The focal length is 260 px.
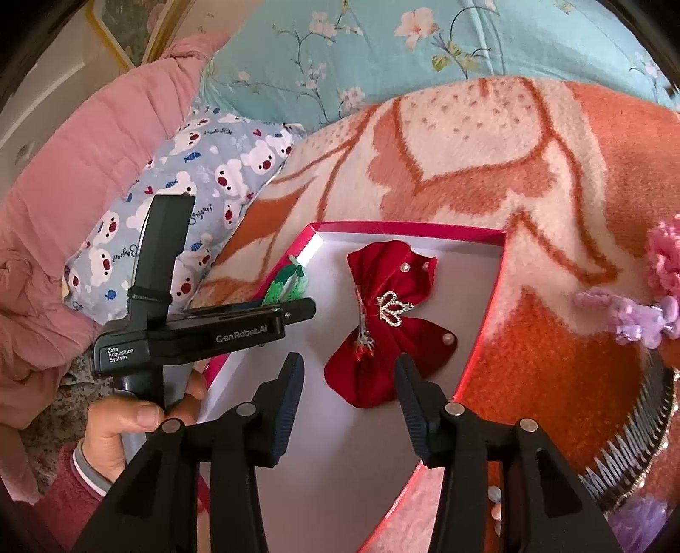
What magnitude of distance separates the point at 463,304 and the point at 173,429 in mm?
178

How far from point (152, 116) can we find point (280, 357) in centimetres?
61.0

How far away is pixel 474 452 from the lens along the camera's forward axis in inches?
2.22

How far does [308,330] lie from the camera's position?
0.229 m

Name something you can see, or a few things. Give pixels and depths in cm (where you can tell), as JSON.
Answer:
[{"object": "red velvet bow clip", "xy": [389, 314], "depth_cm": 17.9}, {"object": "black toothed comb", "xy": [628, 443]}]

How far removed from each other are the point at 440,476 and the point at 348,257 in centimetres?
19.3

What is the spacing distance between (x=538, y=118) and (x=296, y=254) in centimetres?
33.0

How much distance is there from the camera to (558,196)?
17.0cm

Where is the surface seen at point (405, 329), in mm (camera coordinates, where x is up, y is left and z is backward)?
(-25, -40, -170)

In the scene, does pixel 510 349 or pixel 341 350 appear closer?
pixel 510 349

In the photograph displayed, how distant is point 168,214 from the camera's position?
0.123 m

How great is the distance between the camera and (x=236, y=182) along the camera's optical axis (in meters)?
0.422

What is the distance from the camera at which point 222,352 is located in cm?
13.1

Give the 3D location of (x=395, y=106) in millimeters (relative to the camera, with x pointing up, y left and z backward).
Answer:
(269, -72, -305)

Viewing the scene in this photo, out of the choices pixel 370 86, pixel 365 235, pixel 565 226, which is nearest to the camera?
pixel 565 226

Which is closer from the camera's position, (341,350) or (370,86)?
(341,350)

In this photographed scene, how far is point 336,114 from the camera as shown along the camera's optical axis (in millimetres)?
395

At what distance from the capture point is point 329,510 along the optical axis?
12.2 centimetres
